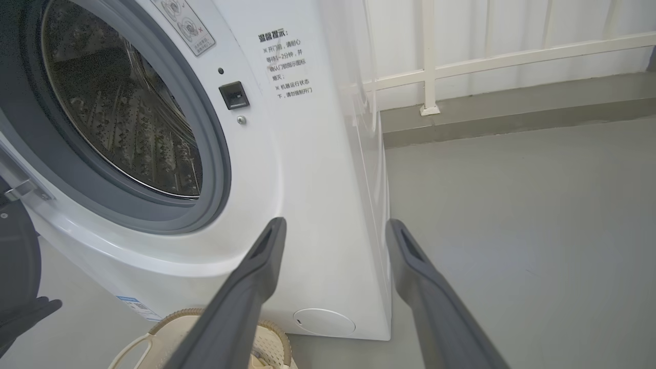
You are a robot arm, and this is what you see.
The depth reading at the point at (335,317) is 382 mm.
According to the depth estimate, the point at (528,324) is 384 mm from the camera.
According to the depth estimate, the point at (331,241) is 277 mm from the camera.
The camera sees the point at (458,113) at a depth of 869 mm.
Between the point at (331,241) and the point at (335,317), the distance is 177 mm.
